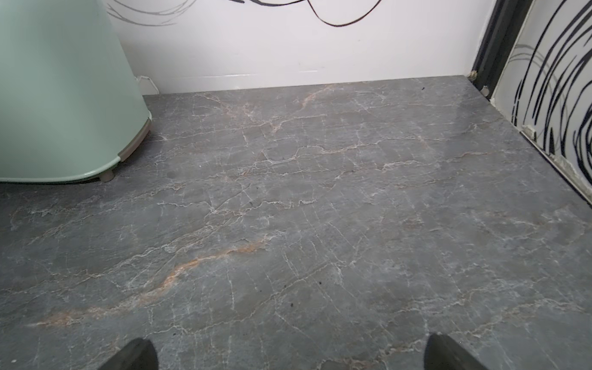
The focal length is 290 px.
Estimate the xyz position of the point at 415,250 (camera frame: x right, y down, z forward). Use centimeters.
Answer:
(9.2, 4.7, 22.4)

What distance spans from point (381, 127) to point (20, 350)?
0.36m

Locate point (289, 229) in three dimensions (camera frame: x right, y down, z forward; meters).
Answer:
(-0.006, 0.035, 0.244)

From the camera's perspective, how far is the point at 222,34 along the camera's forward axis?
1.399 feet

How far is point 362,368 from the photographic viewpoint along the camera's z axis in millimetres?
170

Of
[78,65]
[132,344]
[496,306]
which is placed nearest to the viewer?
[132,344]

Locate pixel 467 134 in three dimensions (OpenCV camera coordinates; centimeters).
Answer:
(18.8, -5.1, 32.1)

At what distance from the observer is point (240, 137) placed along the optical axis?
34.3cm

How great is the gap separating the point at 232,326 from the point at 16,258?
7.95 inches

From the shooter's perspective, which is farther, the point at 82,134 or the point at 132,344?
the point at 82,134

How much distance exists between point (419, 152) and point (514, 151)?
0.302 ft

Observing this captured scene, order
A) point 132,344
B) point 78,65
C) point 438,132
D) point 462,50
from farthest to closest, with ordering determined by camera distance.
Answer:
point 462,50 → point 438,132 → point 78,65 → point 132,344

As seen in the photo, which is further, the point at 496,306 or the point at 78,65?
the point at 78,65

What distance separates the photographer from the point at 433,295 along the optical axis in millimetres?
198

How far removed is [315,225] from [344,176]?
0.07m

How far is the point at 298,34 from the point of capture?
425 millimetres

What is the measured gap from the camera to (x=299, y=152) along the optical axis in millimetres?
316

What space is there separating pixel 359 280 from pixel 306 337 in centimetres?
5.4

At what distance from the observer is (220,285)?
0.696ft

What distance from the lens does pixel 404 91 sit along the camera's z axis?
401 millimetres

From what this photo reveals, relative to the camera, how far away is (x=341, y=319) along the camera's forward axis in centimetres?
19.0

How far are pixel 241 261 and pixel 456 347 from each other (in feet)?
0.55

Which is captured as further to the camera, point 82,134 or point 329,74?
point 329,74
